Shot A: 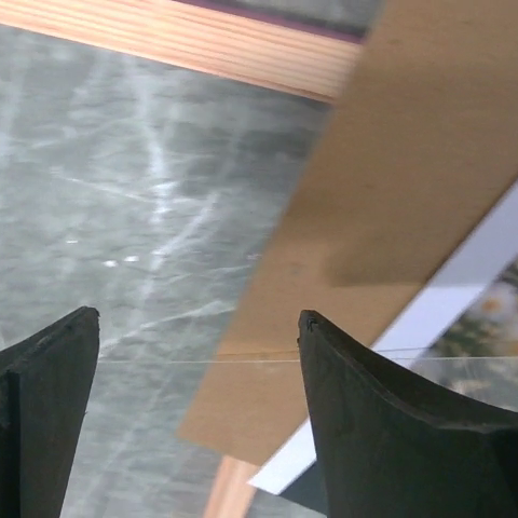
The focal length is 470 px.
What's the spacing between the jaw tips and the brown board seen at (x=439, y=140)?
About 89 mm straight-line.

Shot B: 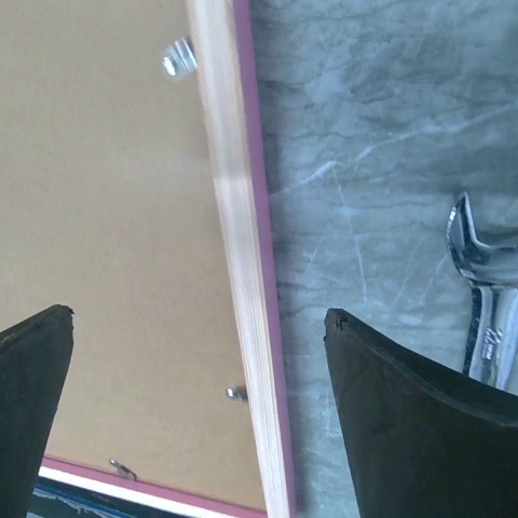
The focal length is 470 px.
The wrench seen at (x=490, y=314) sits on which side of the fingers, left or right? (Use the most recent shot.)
right

